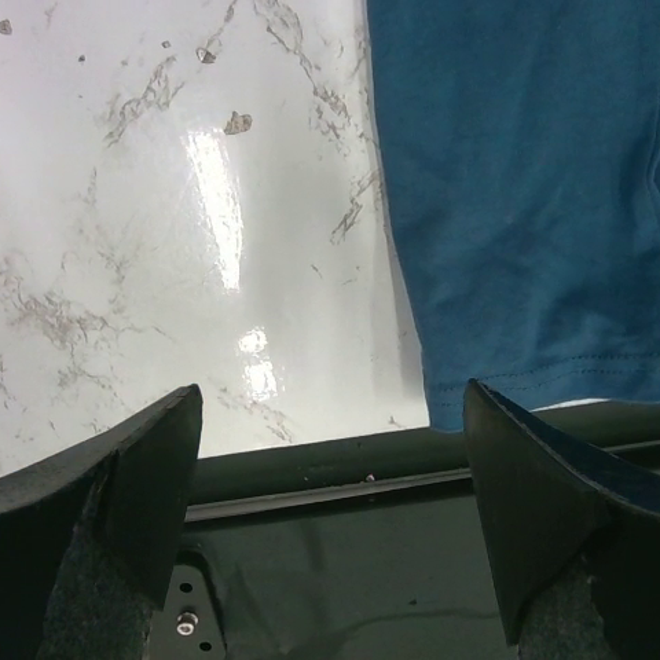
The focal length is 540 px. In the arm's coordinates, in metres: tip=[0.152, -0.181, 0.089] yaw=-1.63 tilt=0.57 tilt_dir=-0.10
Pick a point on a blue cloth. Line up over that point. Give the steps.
Blue cloth: at (574, 147)
Where the gripper would land: (327, 317)
Error right in the image ≈ 0.093 m
Error up in the image ≈ 0.068 m
Image right, in the arm's axes = (cos(yaw), sin(yaw)) = (cos(-1.63), sin(-1.63)) = (-0.059, -0.998)
Image up, in the arm's axes = (-sin(yaw), cos(yaw)) = (0.998, -0.059)
Move = error right × image right + error up × image up = 0.093 × (-0.059, -0.998) + 0.068 × (0.998, -0.059) = (0.062, -0.097) m
New position = tip + move = (0.152, -0.181) + (0.062, -0.097) = (0.214, -0.278) m
Length of the move = √(0.062² + (-0.097)²) = 0.115 m
Lined up before moving (within 0.02 m)? 0.115 ≥ 0.02, so no
